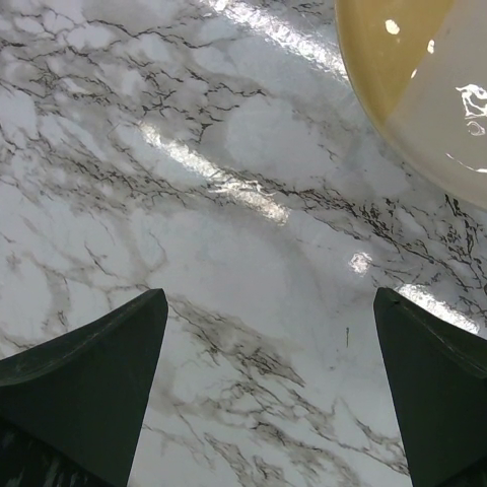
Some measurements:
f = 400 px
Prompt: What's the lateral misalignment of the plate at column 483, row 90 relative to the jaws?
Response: right 9.8 centimetres

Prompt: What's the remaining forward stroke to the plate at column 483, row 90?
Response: about 8.9 centimetres

